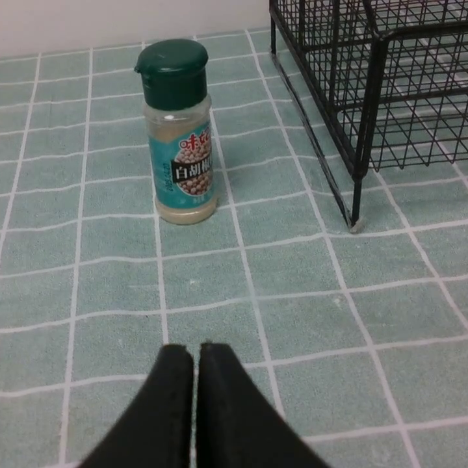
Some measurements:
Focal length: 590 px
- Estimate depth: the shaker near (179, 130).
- 31.6 cm
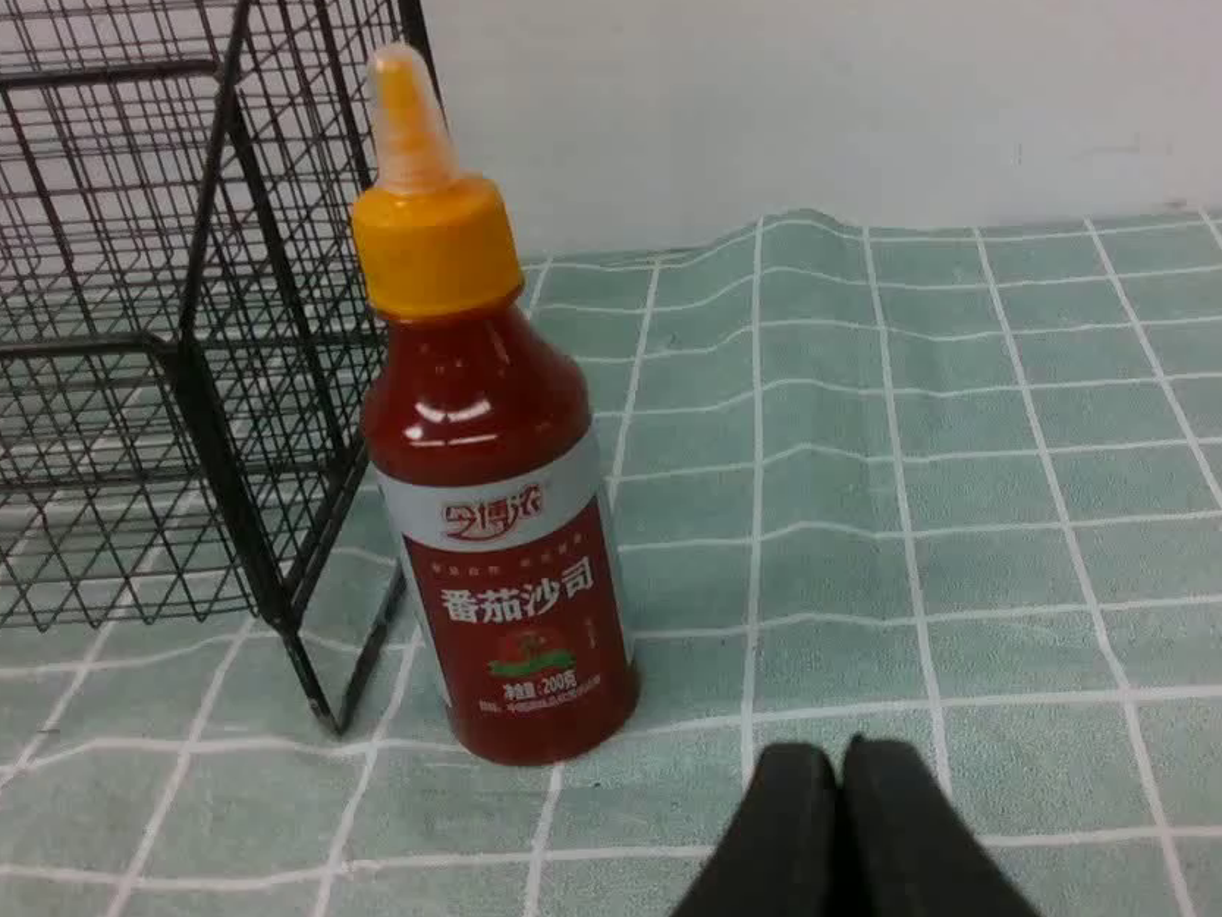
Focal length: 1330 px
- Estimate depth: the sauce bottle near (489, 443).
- 28.7 cm
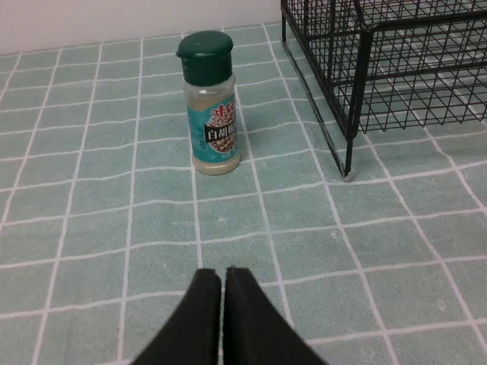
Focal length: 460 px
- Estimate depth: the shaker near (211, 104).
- 31.8 cm
